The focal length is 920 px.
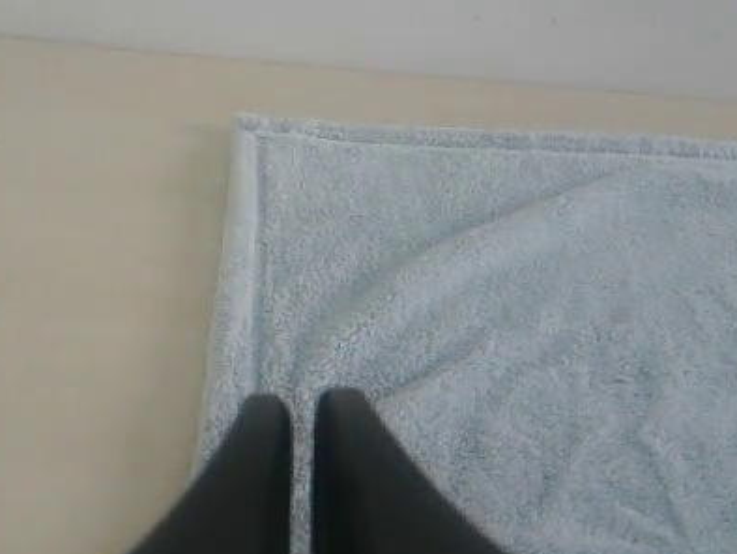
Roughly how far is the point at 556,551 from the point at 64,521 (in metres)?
0.182

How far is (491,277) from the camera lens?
0.491 m

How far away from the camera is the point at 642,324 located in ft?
1.548

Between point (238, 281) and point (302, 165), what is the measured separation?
5.15 inches

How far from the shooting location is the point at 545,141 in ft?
2.057

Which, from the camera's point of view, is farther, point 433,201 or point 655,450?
point 433,201

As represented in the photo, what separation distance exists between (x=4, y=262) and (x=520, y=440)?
0.265 metres

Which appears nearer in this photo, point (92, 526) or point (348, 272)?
point (92, 526)

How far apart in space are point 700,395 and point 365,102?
0.322 metres

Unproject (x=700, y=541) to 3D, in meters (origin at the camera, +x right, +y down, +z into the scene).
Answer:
(0.125, 0.100, 0.364)

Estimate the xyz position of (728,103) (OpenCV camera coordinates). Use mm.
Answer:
(268, -130, 713)

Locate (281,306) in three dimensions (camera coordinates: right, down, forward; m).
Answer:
(-0.043, 0.014, 0.453)

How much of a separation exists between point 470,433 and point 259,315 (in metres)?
0.118

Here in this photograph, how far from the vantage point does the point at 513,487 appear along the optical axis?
14.74 inches

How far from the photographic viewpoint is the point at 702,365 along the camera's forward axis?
0.451 metres

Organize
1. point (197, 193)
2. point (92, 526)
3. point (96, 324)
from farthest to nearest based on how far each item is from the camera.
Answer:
point (197, 193) > point (96, 324) > point (92, 526)

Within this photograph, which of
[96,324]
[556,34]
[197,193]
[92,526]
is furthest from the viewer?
[556,34]

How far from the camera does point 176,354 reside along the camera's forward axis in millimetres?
415

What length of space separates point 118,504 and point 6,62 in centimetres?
41.4

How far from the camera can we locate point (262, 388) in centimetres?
40.4

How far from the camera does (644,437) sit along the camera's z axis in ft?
1.335

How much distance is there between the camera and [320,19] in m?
0.667

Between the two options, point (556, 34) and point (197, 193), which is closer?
point (197, 193)
